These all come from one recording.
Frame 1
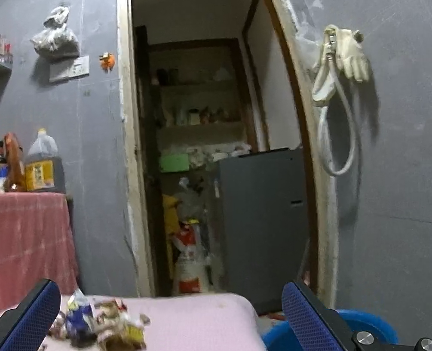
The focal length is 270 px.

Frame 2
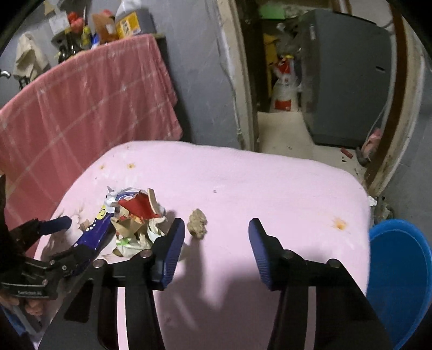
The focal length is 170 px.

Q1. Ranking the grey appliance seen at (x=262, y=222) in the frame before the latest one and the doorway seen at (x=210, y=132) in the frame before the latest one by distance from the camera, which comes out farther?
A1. The doorway.

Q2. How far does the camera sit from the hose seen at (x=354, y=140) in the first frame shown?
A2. Approx. 2.8 ft.

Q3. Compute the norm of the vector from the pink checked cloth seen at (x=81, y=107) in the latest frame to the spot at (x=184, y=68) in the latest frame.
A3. Approx. 1.3 ft.

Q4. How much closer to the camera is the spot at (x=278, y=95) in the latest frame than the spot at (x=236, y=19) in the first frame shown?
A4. 2.9 ft.

